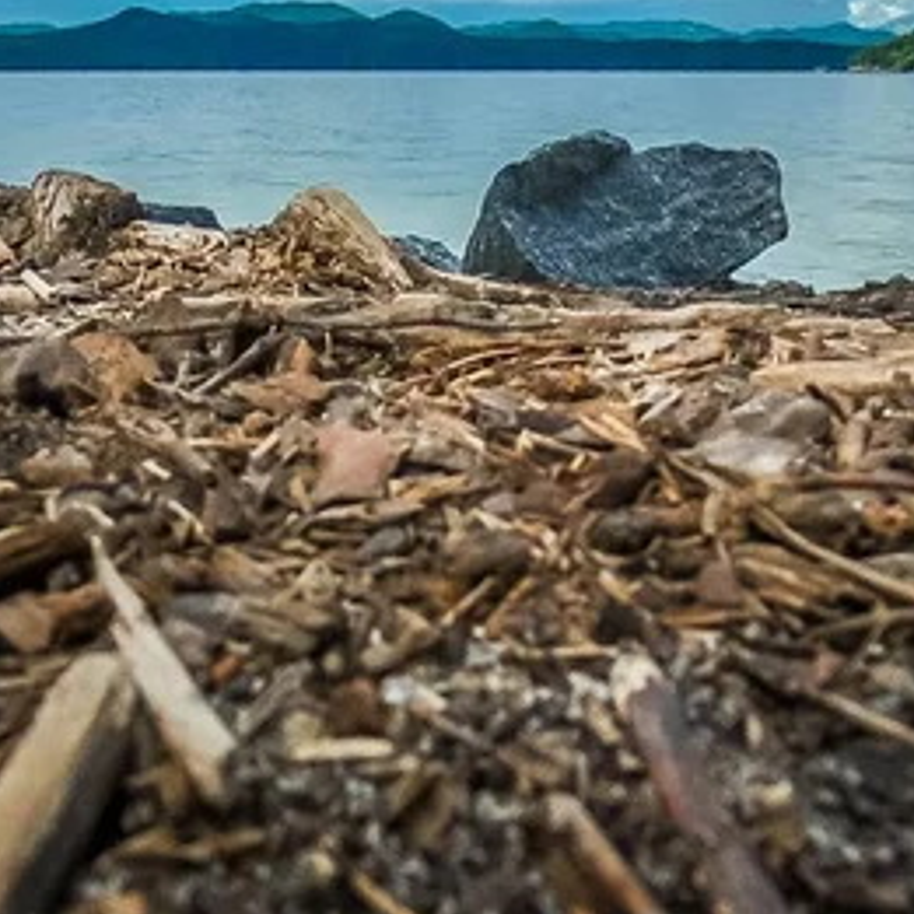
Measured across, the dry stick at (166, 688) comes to 11 mm.
